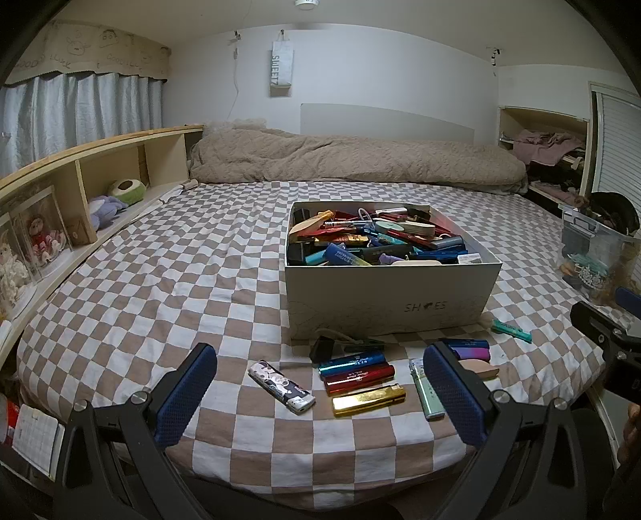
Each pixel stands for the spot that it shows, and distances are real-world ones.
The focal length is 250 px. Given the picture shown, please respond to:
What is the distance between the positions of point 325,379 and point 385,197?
0.805m

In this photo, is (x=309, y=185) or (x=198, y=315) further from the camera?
(x=309, y=185)

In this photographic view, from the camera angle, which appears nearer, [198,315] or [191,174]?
[198,315]

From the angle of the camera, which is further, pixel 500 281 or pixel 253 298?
pixel 500 281

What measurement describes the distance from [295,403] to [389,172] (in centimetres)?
110.9

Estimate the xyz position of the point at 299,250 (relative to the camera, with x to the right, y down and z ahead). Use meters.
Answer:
(-0.024, -0.030, 0.312)

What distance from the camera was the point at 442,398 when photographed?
8.3 centimetres

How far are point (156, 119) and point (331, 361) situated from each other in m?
1.596

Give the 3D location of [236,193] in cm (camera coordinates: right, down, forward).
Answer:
(-32.6, -32.6, 91.4)

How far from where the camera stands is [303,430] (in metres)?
0.206

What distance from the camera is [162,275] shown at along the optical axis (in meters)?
0.409

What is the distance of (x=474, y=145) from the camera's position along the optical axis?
1.175 metres

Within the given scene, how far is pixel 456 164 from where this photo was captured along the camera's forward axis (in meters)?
1.033

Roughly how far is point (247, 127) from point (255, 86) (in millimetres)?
323

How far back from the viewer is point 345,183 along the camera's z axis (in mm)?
1071

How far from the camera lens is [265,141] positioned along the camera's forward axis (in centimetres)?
105.2

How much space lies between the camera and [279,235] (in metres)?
0.604
